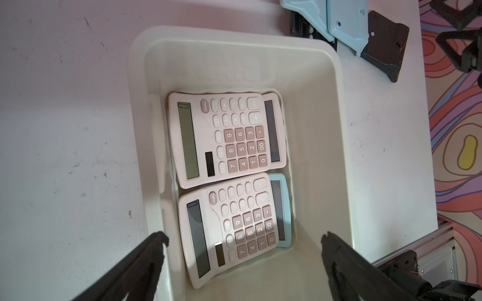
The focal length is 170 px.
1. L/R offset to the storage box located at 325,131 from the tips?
right: 4 in
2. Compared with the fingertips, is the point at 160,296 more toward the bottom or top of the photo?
bottom
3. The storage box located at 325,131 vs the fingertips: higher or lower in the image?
higher
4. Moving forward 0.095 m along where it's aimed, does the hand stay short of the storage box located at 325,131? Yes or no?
yes
